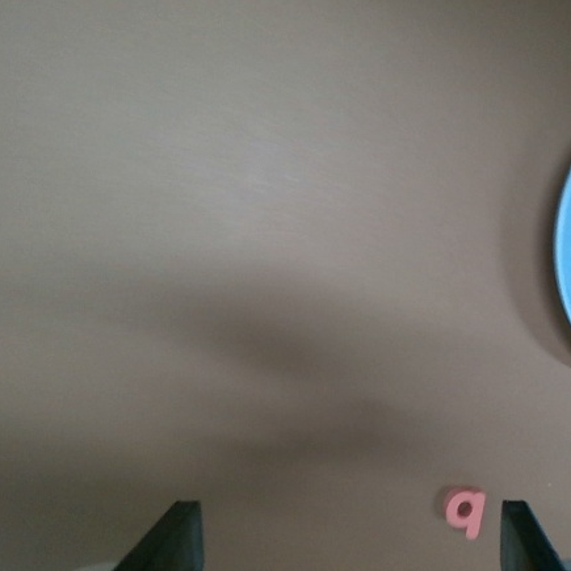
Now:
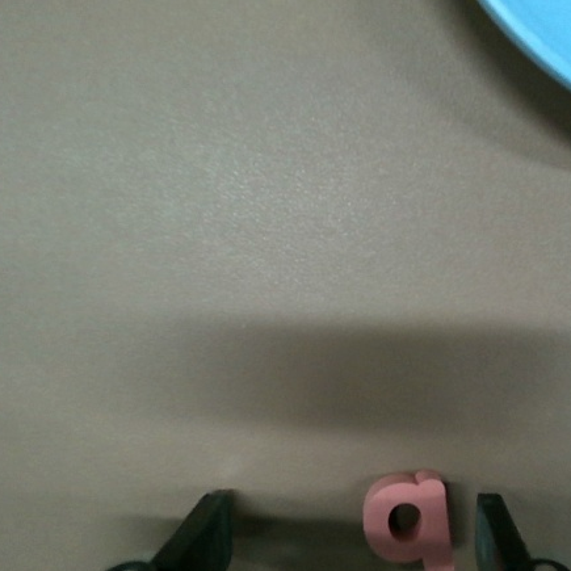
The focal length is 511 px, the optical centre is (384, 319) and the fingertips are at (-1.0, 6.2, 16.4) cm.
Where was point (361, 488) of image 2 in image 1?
[444, 490]
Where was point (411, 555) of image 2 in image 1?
[462, 525]
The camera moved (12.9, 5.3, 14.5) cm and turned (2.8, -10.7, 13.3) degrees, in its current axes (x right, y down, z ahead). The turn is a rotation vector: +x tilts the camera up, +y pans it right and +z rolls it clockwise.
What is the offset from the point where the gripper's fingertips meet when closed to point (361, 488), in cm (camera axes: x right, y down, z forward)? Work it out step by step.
In image 1: (444, 490)
Lens distortion: small
Corrected for the turn = (444, 490) rotated by (-2.8, 10.7, -13.3) degrees = (589, 496)
Parallax in x = 589 - 361 = 228 px
Pixels from centre = 589 - 384 = 205 px
Depth = (focal length * move right - pixels from centre * move ahead) / parallax = (511 * 12.9 - 205 * 14.5) / 228 = (6591.9 - 2972.5) / 228 = 3619.4 / 228 = 15.9 cm
Right of the camera = (x - centre x) * depth / focal length = (361 - 384) * 15.9 / 511 = -0.7 cm
Down from the camera = (y - centre y) * depth / focal length = (488 - 319) * 15.9 / 511 = 5.3 cm
From the fingertips = (right, down, depth) - fingertips = (-0.7, 5.3, 15.9) - (-1.0, 6.2, 16.4) = (0.3, -0.9, -0.5) cm
Is that point where the fingertips would close? yes
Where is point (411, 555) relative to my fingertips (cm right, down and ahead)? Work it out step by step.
In image 1: (462, 525)
Lens distortion: small
Corrected for the turn = (462, 525) rotated by (-2.8, 10.7, -13.3) degrees = (619, 530)
Parallax in x = 619 - 411 = 208 px
Pixels from centre = 619 - 384 = 235 px
Depth = (focal length * move right - pixels from centre * move ahead) / parallax = (511 * 12.9 - 235 * 14.5) / 208 = (6591.9 - 3407.5) / 208 = 3184.4 / 208 = 15.3 cm
Right of the camera = (x - centre x) * depth / focal length = (411 - 384) * 15.3 / 511 = 0.8 cm
Down from the camera = (y - centre y) * depth / focal length = (555 - 319) * 15.3 / 511 = 7.1 cm
From the fingertips = (right, down, depth) - fingertips = (0.8, 7.1, 15.3) - (-1.0, 6.2, 16.4) = (1.8, 0.9, -1.1) cm
Is that point where the fingertips would close? yes
